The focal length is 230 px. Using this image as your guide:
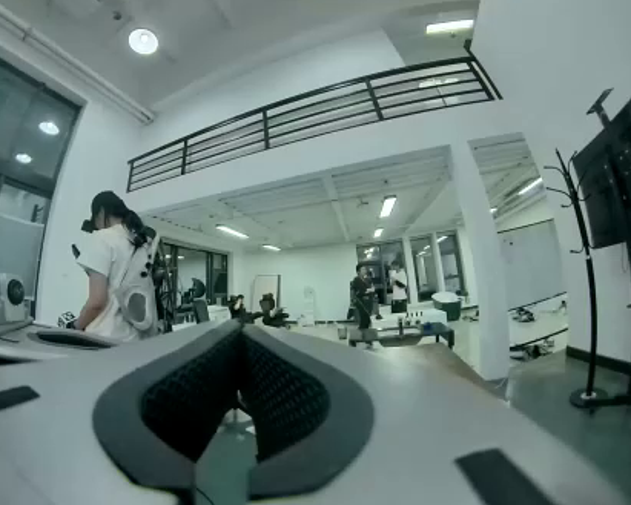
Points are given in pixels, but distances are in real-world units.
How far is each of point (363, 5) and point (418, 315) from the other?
5852 mm

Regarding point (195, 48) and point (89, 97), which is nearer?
point (89, 97)

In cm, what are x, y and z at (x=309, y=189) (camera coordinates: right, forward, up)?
(-7.3, 355.8, 96.9)

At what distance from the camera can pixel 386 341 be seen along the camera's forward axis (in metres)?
2.37

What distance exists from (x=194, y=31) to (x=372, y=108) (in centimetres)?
382.7

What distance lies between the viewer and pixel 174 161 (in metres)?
3.29

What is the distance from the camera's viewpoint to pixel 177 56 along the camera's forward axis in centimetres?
320.0

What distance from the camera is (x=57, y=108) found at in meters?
2.05

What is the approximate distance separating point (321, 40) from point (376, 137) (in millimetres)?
2380

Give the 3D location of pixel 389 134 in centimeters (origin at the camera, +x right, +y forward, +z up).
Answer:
(89.1, 246.8, 128.4)

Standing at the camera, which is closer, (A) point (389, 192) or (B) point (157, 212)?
(B) point (157, 212)

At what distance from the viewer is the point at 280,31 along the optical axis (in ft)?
9.73

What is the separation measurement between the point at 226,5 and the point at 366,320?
7046 millimetres

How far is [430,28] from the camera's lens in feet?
11.50

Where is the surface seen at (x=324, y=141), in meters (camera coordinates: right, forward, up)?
(0.157, 2.608, 1.295)

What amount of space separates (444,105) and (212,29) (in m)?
4.32

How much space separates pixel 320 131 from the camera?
285.1 centimetres

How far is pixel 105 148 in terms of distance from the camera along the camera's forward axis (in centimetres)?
296.6

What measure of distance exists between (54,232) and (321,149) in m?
4.36

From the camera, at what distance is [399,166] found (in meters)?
3.29
